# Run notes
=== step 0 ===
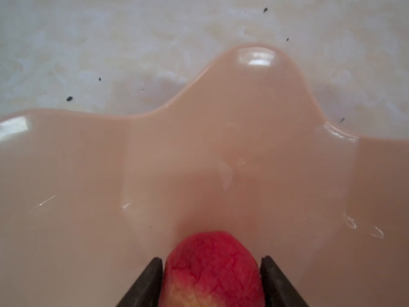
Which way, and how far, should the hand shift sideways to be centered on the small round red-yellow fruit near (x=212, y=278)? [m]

0.002 right

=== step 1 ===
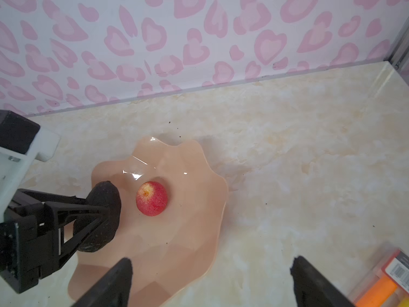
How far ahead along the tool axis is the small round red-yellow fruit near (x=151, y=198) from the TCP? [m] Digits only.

0.174

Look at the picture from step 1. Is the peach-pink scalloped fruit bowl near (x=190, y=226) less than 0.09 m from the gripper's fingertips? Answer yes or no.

No

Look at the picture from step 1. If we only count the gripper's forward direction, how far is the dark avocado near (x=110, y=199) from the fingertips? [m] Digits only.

0.157

